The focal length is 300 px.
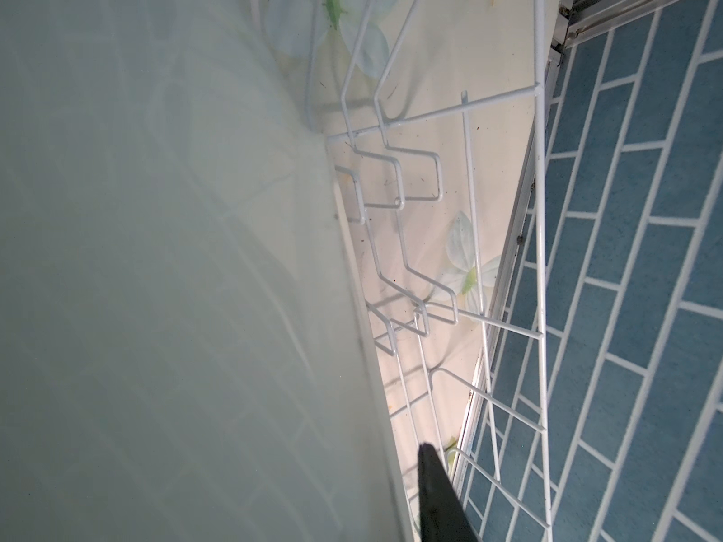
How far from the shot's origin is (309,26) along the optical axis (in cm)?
21.4

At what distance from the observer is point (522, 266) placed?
0.388 metres

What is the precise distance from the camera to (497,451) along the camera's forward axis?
37.4cm

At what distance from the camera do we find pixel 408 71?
0.804 feet

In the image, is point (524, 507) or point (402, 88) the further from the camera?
point (524, 507)

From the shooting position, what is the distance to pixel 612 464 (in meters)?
0.265

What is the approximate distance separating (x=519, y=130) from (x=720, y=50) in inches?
6.09

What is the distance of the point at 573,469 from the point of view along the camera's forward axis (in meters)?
0.299

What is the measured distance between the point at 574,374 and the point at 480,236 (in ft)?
0.574

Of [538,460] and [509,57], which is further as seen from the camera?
[538,460]

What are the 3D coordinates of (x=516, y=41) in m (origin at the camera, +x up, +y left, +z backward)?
(0.197, -0.143, -0.276)

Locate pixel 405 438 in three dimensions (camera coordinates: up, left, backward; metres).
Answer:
(-0.171, -0.049, -0.323)

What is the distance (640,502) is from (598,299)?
0.174 m

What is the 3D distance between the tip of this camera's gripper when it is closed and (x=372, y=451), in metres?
0.041

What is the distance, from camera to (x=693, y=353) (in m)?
0.222

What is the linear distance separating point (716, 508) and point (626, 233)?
0.218m

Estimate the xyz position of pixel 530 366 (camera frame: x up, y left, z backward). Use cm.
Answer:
(-11.3, -21.4, -36.1)

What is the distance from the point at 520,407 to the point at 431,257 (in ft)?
0.767

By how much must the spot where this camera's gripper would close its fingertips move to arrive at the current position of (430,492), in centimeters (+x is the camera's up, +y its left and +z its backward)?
(0.5, -0.9, 2.3)

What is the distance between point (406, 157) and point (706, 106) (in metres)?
0.252

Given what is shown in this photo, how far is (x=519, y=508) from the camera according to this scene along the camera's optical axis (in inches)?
13.80

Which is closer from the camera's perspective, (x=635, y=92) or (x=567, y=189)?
(x=635, y=92)

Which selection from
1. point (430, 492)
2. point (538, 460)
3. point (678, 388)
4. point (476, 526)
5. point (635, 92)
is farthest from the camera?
point (476, 526)

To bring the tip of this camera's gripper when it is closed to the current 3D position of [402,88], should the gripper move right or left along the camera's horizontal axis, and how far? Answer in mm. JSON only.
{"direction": "right", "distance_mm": 27}

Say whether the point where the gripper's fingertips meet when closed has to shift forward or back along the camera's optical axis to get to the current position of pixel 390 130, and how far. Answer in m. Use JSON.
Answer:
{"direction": "forward", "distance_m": 0.158}

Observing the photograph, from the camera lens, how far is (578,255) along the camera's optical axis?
1.047ft

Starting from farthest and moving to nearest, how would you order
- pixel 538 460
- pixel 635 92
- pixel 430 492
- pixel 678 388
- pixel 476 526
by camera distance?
pixel 476 526, pixel 538 460, pixel 635 92, pixel 678 388, pixel 430 492
